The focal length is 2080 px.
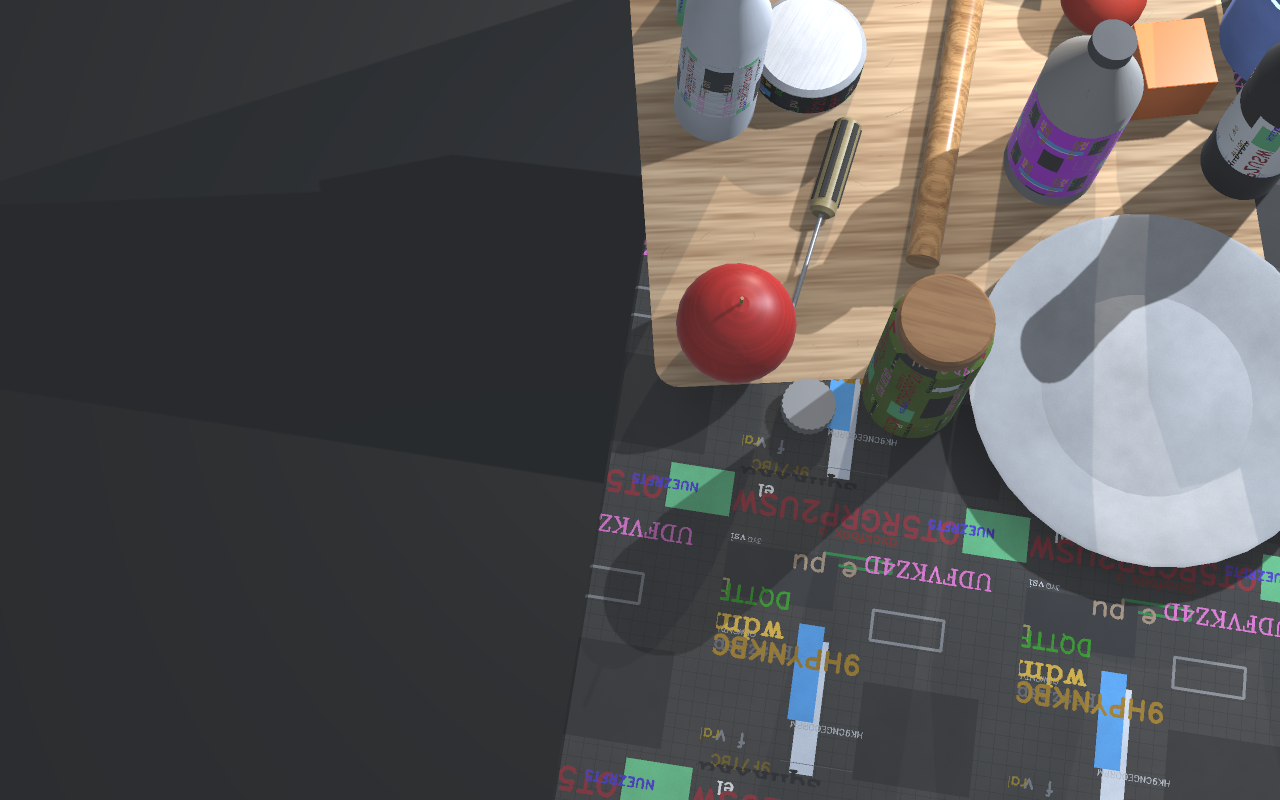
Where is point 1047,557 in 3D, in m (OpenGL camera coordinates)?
(0.283, -0.109, -1.445)

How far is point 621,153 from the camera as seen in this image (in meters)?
2.32

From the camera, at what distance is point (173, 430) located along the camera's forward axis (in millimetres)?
2200

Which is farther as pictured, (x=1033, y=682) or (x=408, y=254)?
(x=408, y=254)

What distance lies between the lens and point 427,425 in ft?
7.26

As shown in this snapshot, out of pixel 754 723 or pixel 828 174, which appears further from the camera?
pixel 828 174

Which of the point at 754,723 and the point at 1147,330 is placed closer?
the point at 754,723

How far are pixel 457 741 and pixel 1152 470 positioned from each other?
0.90 meters

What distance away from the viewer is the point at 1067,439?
146.9 centimetres

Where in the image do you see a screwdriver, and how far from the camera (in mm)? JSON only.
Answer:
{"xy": [831, 180], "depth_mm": 1508}

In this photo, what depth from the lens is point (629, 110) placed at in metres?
2.34

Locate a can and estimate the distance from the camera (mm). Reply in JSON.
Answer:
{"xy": [812, 56], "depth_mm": 1522}

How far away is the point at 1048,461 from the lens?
4.784 ft

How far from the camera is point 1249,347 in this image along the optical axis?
1493 millimetres

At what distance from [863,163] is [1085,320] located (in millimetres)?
199

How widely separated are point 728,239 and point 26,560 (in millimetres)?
988

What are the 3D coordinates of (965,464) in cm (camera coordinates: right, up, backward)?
(22.9, -4.5, -146.5)

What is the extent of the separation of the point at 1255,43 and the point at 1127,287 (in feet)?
0.68

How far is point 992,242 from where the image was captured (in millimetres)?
1519
